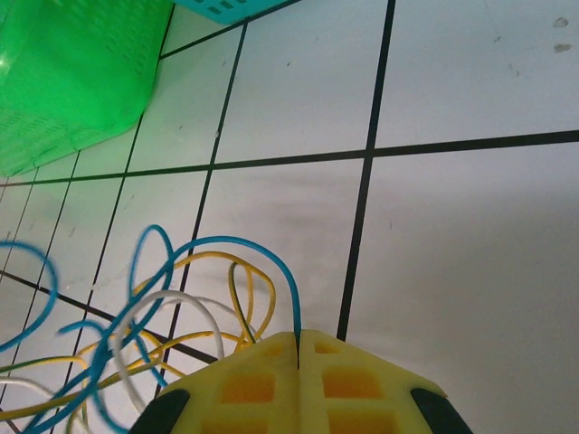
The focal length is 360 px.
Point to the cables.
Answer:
(154, 339)

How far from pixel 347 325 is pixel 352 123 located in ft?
0.282

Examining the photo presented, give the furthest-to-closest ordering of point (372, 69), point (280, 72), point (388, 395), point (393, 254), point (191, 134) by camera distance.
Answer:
point (191, 134), point (280, 72), point (372, 69), point (393, 254), point (388, 395)

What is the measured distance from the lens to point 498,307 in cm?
10.7

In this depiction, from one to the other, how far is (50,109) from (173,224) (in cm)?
10.8

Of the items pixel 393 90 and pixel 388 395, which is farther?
pixel 393 90

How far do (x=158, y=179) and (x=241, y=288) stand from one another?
0.369 ft

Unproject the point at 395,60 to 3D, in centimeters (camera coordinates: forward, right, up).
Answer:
(15.2, 4.6, 6.9)

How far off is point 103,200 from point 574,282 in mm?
291

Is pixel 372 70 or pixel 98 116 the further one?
pixel 98 116

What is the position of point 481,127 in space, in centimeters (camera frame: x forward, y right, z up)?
(12.4, 6.7, 3.2)

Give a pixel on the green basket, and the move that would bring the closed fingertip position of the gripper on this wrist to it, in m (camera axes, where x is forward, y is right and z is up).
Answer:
(72,81), offset (0.125, -0.135, 0.120)

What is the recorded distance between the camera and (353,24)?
0.565ft

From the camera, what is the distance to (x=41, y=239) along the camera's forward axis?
0.335 meters

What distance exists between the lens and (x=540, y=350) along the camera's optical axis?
0.324 feet

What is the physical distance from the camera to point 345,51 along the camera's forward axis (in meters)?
0.171

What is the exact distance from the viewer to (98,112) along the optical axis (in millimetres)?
246

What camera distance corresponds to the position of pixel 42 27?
0.189 meters

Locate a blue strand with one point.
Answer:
[271,258]

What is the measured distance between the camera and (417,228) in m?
0.128
